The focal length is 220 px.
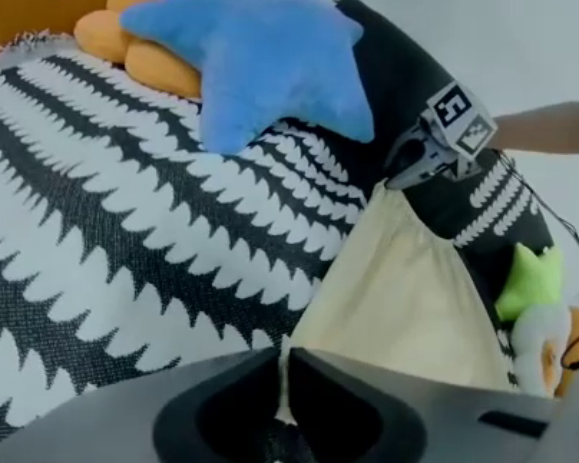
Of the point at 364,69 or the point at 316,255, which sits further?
the point at 364,69

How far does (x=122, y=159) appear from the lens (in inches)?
5.34

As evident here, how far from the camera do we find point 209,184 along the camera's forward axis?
172 millimetres

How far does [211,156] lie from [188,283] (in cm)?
12.3

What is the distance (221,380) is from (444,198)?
1.846ft

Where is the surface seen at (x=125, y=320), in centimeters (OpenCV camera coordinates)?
(-8.4, 4.5, 8.9)

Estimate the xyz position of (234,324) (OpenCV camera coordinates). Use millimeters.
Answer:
(-33, 56, 120)

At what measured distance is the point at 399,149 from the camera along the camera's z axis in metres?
0.355

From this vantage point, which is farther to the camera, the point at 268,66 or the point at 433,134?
the point at 433,134

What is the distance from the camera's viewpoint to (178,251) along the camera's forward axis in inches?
4.98

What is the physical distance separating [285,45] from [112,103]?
0.627ft

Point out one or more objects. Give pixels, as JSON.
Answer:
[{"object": "cloth", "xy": [406, 304]}]

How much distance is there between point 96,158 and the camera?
12.3 cm

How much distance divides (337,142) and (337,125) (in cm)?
9.1

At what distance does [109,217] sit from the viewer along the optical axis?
110 mm

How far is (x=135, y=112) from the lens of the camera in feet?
0.571

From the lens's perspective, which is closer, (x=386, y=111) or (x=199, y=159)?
(x=199, y=159)

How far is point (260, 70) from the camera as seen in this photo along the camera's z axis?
0.194 meters
